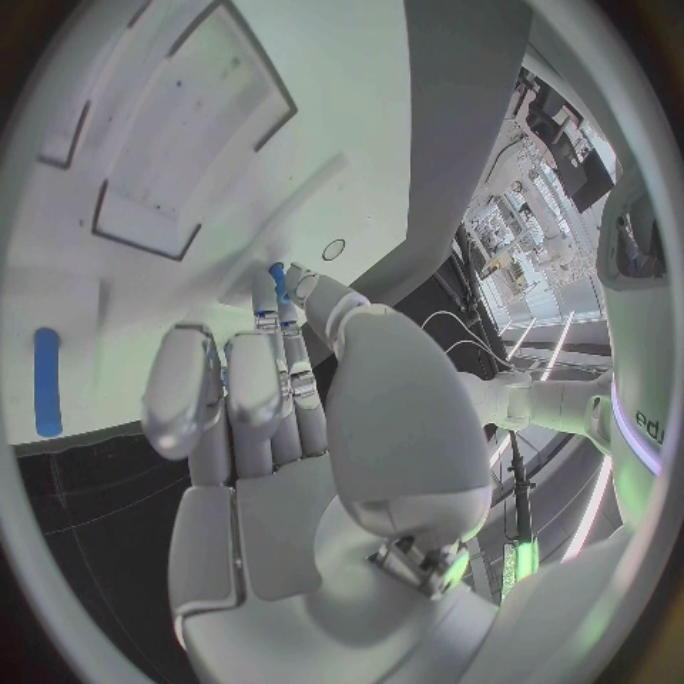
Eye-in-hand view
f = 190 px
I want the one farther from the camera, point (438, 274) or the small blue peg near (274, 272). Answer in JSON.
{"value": "point (438, 274)"}
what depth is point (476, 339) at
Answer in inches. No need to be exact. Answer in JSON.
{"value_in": 22}
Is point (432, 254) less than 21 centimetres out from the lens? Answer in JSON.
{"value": false}
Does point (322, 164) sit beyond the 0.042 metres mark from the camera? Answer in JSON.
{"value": true}
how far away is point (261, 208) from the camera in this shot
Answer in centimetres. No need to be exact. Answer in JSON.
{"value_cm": 9}
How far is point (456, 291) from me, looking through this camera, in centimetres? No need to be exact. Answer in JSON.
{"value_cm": 63}
